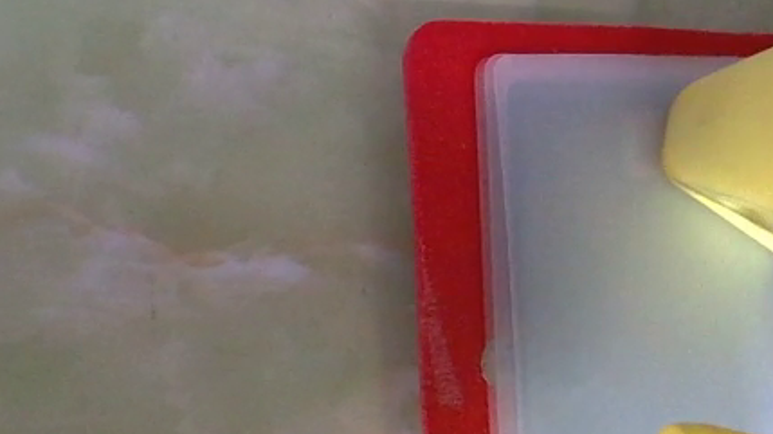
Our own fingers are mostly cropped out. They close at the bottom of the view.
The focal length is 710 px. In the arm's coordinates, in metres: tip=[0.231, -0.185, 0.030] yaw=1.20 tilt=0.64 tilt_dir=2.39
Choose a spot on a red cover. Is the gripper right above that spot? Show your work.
Red cover: pixel (445, 357)
Where the gripper would land: (277, 388)
Error right in the image ≈ 0.024 m
Error up in the image ≈ 0.006 m
Image right, in the arm's axes = (cos(yaw), sin(yaw)) = (cos(1.20), sin(1.20)) = (0.362, 0.932)
Image up, in the arm's axes = (-sin(yaw), cos(yaw)) = (-0.932, 0.362)
Move = error right · image right + error up · image up = 0.024 · (0.362, 0.932) + 0.006 · (-0.932, 0.362) = (0.003, 0.025) m
New position = tip + move = (0.231, -0.185) + (0.003, 0.025) = (0.234, -0.160) m
Distance to move = √(0.003² + 0.025²) = 0.025 m
Lined up (within 0.02 m)? 0.025 ≥ 0.02, so no
